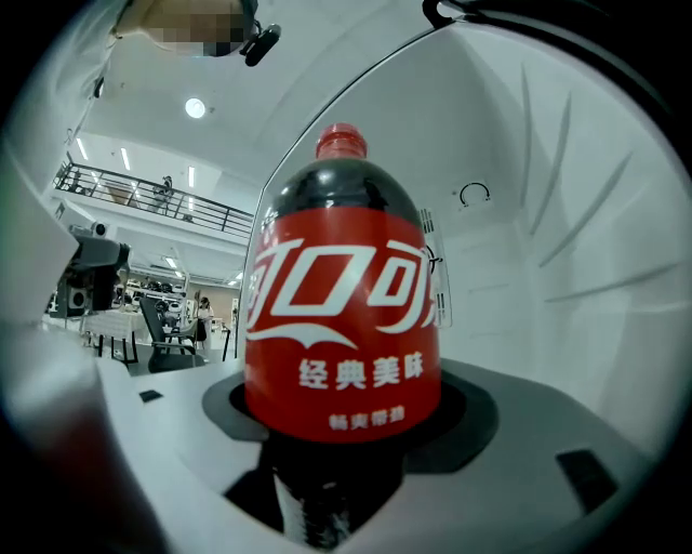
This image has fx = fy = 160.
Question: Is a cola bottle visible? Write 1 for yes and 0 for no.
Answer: 1

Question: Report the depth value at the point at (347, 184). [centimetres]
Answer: 6.5 cm

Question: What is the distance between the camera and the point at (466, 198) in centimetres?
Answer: 21.8 cm

